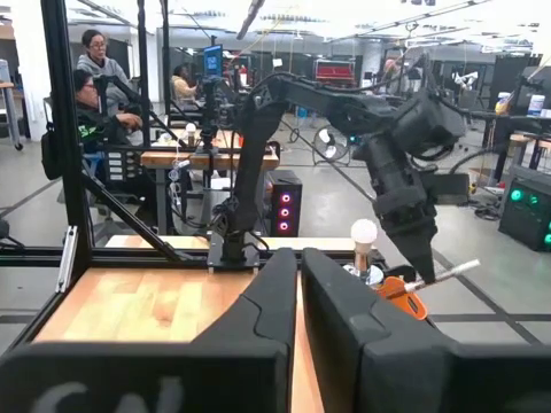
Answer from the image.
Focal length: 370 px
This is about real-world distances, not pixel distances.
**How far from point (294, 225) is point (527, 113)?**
about 2.51 metres

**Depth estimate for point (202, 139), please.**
about 2.23 metres

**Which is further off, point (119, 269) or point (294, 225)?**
point (294, 225)

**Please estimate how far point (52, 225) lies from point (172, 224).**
about 1.55 metres

